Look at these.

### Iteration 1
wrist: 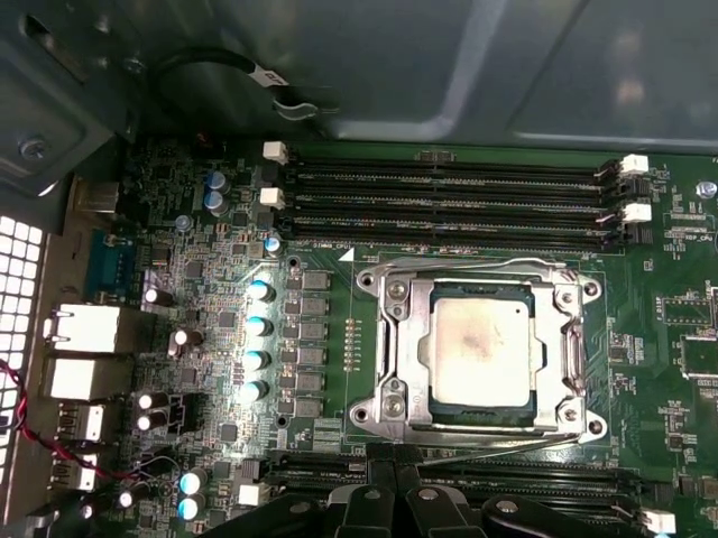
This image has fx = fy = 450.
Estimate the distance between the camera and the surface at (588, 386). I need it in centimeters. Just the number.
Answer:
18.0
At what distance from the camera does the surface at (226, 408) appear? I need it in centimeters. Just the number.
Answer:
18.3
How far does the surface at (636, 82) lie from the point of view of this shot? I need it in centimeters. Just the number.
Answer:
15.1
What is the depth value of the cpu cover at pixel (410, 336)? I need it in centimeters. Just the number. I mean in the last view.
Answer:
17.9

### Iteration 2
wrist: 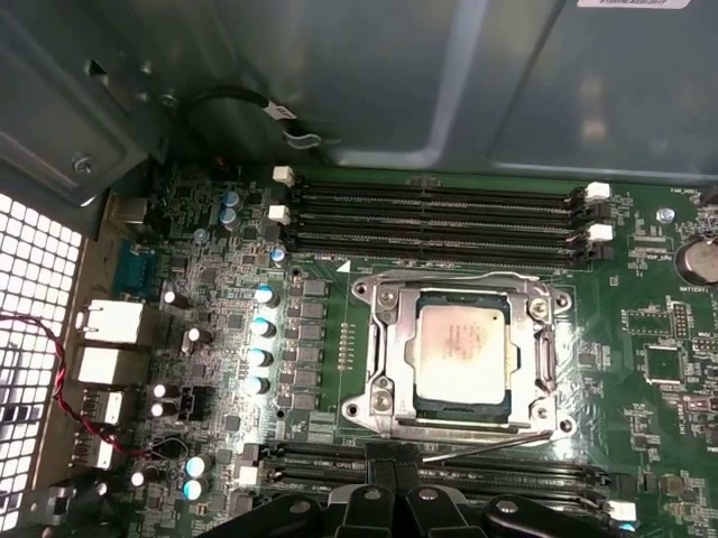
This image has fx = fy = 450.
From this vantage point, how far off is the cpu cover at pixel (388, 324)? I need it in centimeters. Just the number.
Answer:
20.4

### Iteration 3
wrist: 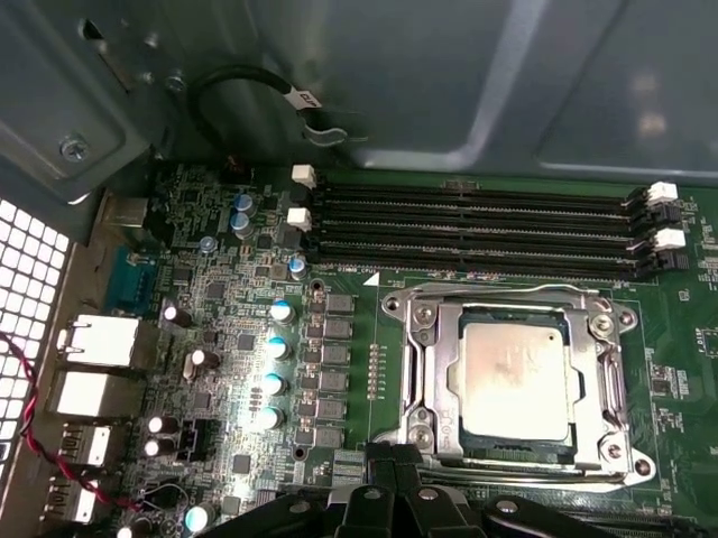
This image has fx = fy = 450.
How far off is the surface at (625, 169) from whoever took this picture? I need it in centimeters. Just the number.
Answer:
19.1
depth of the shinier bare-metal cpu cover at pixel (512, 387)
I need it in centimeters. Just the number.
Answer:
16.5
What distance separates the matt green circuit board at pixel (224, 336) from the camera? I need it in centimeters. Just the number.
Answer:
18.2
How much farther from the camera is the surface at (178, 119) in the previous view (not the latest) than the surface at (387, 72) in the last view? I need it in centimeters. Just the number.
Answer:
3.2
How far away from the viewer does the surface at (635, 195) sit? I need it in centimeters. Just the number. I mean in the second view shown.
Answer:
22.0
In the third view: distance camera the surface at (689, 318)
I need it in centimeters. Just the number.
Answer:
17.8
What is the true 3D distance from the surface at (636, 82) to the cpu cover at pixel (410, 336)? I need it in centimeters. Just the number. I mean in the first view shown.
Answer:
12.1
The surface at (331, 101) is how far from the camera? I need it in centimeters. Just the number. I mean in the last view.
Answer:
16.9
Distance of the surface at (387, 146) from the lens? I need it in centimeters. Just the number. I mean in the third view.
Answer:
19.5
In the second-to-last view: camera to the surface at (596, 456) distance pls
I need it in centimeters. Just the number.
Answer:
19.1
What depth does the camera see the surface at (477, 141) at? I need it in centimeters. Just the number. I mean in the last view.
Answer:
18.4
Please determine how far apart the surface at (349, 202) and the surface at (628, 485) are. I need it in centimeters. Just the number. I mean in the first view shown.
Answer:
15.5
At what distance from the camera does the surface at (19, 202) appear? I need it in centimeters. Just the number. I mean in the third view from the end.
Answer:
14.6
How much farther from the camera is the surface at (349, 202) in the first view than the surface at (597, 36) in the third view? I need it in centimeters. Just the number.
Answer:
6.4
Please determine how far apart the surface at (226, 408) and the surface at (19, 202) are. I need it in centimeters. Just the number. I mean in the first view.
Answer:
10.5
